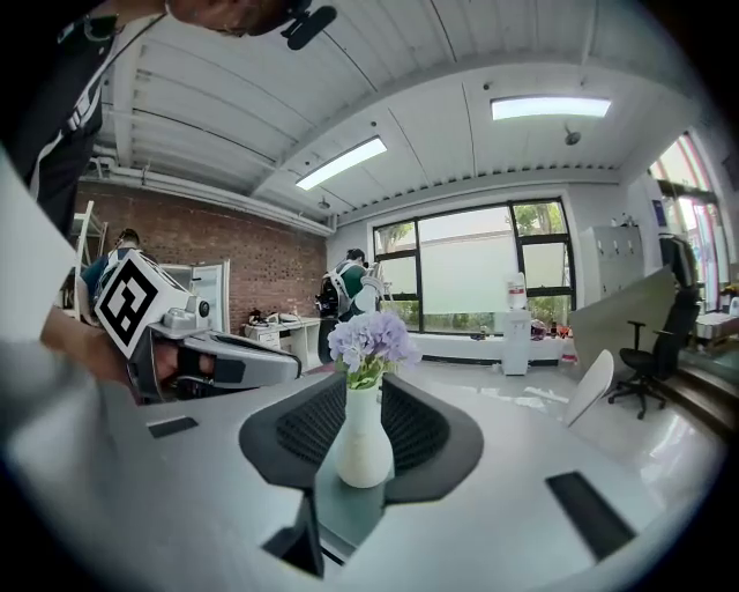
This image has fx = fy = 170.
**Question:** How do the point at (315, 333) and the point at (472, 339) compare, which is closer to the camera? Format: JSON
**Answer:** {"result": "point at (472, 339)"}

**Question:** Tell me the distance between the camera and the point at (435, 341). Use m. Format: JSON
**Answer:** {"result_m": 2.68}

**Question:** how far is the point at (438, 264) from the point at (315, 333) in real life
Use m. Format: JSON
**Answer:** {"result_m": 2.46}

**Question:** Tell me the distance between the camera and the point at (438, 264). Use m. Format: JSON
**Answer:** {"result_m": 2.91}

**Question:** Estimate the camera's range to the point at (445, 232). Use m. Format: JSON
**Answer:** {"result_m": 2.85}

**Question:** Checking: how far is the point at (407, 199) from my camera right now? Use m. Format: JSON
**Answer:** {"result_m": 2.83}

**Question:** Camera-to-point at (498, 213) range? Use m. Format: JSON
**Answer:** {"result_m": 2.34}

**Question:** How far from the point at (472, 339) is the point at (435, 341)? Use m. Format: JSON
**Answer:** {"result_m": 0.58}

